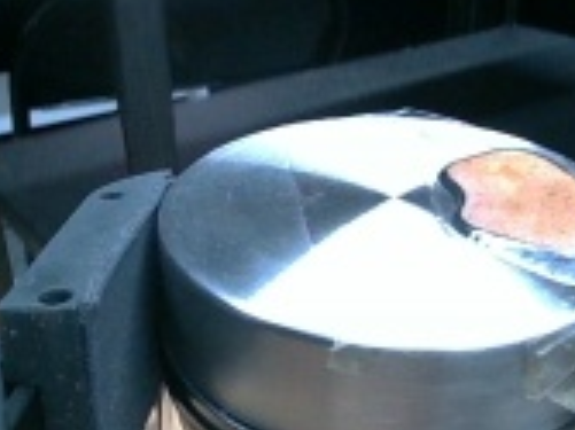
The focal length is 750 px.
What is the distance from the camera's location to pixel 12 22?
76.11 inches

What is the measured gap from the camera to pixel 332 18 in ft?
2.906

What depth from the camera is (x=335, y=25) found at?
35.15 inches

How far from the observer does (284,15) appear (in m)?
0.853

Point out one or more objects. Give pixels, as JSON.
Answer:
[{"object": "red spice jar", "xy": [387, 342]}]

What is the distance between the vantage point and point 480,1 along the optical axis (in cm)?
152.1

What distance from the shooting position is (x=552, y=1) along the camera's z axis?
1438 millimetres

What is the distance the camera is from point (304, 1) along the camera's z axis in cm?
85.7

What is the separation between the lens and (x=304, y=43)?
2.893 feet
